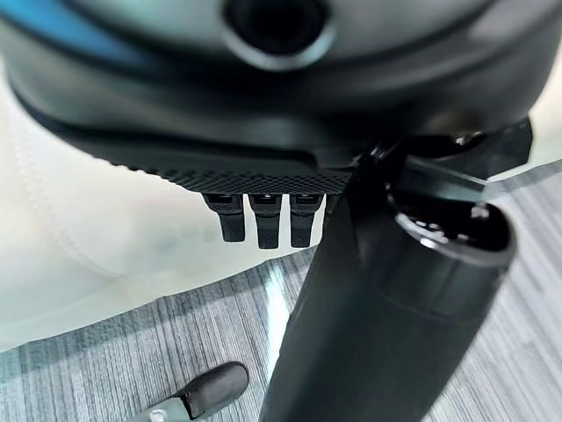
<question>Distance from camera to the spot at (151,376): does it exceed 140 cm?</question>
<answer>No</answer>
<question>Estimate the distance from the camera to the spot at (243,191).</question>
<answer>9.4 cm or so.</answer>
<question>Quick one: the spot at (381,394) nearer the lens than the spot at (444,33)?</question>
<answer>No</answer>
<question>What distance separates the spot at (302,145) from the camera?</question>
<answer>That's 6.2 cm.</answer>
<question>Report the depth value at the spot at (241,390).</question>
<answer>55.2 cm or so.</answer>
<question>Are the camera and the spot at (316,358) more than 20 cm apart?</question>
<answer>No</answer>
<question>In three-dimensional space, how far apart are the spot at (243,191) and the spot at (302,145)?</question>
<answer>roughly 3.9 cm</answer>
<question>Estimate the true distance between the spot at (444,33) and the spot at (241,390).</question>
<answer>Around 64.9 cm, point to point.</answer>
